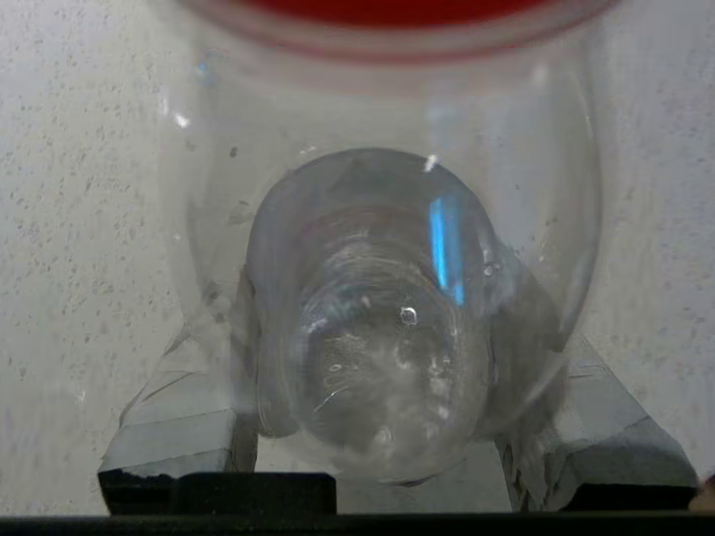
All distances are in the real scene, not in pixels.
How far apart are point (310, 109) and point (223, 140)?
0.146 feet

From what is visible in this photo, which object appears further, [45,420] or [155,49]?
[155,49]

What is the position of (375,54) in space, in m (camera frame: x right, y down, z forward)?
(0.009, -0.106, 0.240)

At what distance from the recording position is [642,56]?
24.6cm

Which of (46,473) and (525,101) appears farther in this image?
(525,101)

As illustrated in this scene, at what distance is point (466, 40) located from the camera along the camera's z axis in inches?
9.59

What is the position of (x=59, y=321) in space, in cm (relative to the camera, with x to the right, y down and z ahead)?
(-13.5, 2.4, 20.7)

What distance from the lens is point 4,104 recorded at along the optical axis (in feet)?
0.78

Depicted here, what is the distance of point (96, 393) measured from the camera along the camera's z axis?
0.653 feet

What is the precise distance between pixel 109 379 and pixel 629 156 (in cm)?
25.8

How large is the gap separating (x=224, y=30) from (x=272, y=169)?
0.09m

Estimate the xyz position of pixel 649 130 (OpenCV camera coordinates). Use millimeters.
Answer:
(138, -65, 235)

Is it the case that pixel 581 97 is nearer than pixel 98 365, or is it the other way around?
pixel 98 365

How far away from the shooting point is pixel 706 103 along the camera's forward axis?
0.24 m

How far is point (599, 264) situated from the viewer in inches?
8.57

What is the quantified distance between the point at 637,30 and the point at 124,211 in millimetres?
271

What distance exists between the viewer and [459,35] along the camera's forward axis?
24.5 centimetres

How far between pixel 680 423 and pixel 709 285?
6.2cm

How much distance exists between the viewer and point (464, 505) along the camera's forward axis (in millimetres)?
190

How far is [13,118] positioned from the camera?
0.23 metres
